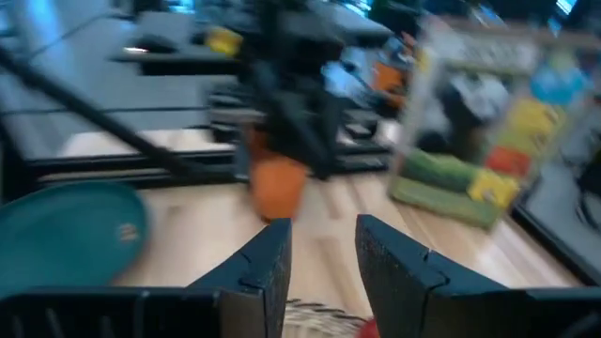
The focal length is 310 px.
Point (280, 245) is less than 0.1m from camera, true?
yes
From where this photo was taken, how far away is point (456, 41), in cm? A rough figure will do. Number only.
35
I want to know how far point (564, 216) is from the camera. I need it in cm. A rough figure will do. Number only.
176
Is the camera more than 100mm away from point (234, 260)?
no
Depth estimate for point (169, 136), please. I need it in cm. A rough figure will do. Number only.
58
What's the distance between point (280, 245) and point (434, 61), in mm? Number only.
369
